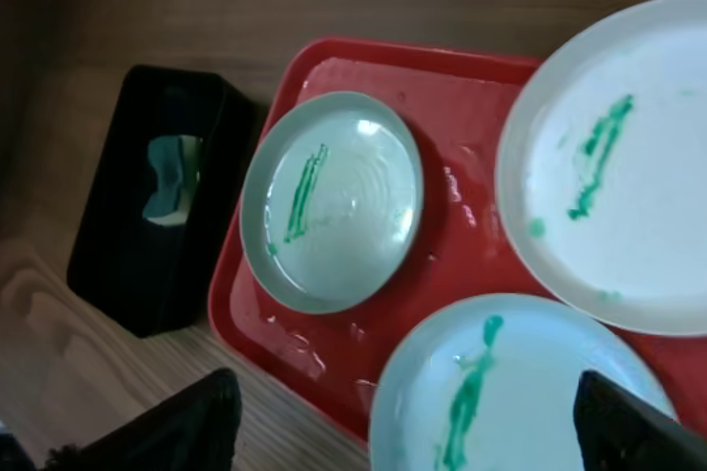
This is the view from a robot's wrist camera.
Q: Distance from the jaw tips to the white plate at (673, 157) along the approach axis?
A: Approximately 17 centimetres.
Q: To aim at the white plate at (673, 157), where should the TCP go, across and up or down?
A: Right: 16 centimetres / up: 1 centimetre.
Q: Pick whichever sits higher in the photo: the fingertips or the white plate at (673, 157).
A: The white plate at (673, 157) is higher in the photo.
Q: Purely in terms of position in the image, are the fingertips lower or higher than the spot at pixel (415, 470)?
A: In the image, the fingertips appear higher than the spot at pixel (415, 470).
